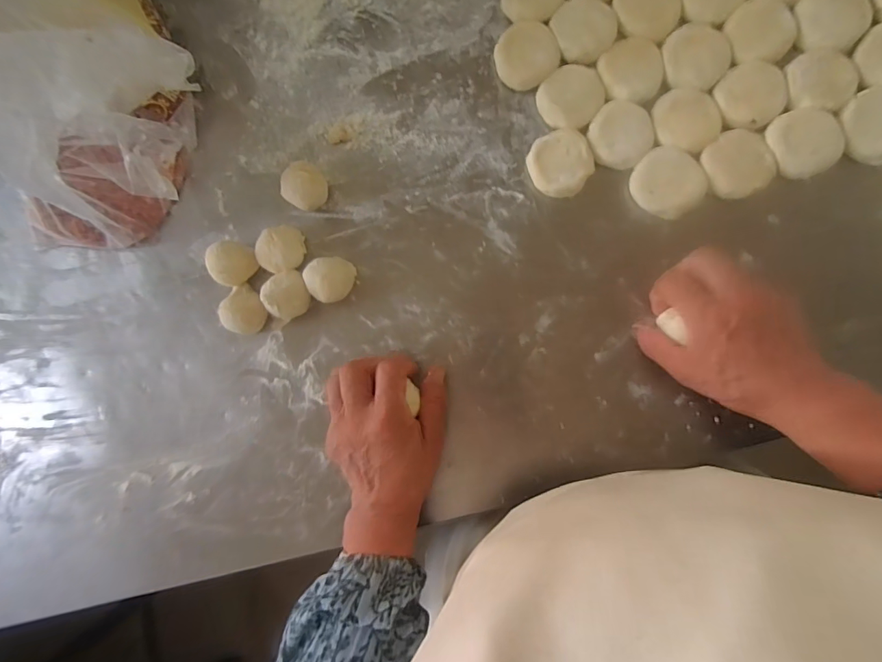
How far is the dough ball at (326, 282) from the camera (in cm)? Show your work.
Opposite edges: (302, 275), (356, 275)
Physical size ~ 5.1 cm
Apparent size = 356 - 302 = 54 px
Focal length ~ 450 px
Distance from the camera = focal length * physical size / apparent size = 450 * 5.1 / 54 = 42.5 cm
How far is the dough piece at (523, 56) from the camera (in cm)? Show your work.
Opposite edges: (525, 21), (525, 91)
Physical size ~ 6.6 cm
Apparent size = 91 - 21 = 70 px
Distance from the camera = focal length * physical size / apparent size = 450 * 6.6 / 70 = 42.4 cm
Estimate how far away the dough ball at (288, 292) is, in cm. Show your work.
Opposite edges: (274, 274), (295, 318)
Physical size ~ 4.6 cm
Apparent size = sqrt((295 - 274)**2 + (318 - 274)**2) = 49 px
Distance from the camera = focal length * physical size / apparent size = 450 * 4.6 / 49 = 42.2 cm
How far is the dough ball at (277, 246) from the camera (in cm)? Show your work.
Opposite edges: (254, 250), (306, 250)
Physical size ~ 5.0 cm
Apparent size = 306 - 254 = 52 px
Distance from the camera = focal length * physical size / apparent size = 450 * 5.0 / 52 = 43.3 cm
